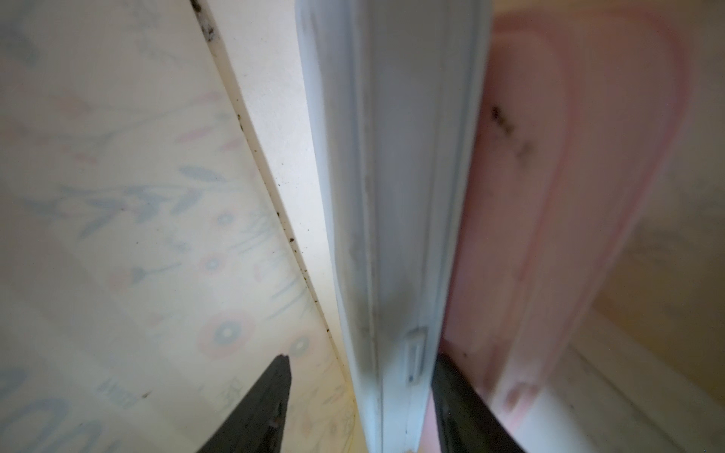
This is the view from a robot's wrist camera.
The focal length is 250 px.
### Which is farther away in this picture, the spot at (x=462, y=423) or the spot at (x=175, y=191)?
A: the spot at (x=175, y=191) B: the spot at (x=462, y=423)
A

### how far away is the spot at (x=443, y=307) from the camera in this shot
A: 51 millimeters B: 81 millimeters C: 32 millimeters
B

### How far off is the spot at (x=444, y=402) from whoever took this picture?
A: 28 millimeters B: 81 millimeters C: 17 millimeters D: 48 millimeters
B

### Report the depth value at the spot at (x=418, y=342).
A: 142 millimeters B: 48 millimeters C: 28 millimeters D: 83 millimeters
D

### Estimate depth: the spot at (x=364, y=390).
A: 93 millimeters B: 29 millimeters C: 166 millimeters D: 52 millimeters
A

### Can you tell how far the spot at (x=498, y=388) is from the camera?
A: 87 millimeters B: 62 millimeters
A

